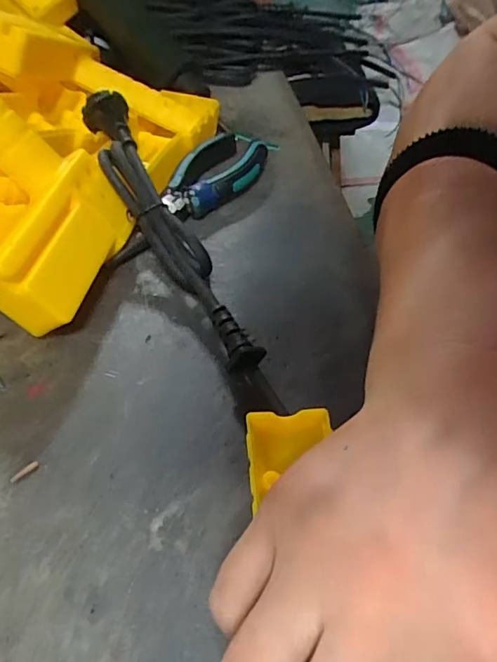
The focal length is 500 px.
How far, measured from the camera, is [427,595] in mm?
109

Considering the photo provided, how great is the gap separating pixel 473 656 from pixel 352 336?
0.615 ft

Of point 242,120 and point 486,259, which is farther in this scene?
point 242,120

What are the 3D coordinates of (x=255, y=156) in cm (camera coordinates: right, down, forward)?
(0.5, -13.1, 37.7)

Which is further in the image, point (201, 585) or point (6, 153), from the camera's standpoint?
point (6, 153)

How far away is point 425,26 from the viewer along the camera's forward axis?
95.94 inches

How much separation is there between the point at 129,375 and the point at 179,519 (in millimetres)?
80

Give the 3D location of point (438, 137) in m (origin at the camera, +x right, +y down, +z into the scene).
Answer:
(0.089, -0.091, 0.235)

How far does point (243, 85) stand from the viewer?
0.482 m

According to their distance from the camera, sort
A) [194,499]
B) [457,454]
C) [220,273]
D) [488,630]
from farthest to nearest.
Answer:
[220,273] > [194,499] > [457,454] > [488,630]

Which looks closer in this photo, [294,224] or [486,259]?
[486,259]

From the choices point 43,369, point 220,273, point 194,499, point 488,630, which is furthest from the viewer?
point 220,273

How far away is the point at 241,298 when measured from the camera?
0.298 m

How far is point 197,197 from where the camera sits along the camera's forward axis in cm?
33.4

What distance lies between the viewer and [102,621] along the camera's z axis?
185 mm

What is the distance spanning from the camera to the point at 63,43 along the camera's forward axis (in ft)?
1.156

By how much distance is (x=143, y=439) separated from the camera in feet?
0.770

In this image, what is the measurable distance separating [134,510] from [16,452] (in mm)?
63

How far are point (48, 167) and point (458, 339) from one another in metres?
0.248

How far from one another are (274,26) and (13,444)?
20.18 inches

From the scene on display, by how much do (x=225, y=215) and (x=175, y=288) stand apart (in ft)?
0.251

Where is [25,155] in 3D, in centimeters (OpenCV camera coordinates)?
(-12.6, -10.0, 28.4)

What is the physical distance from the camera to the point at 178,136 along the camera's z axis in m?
0.371
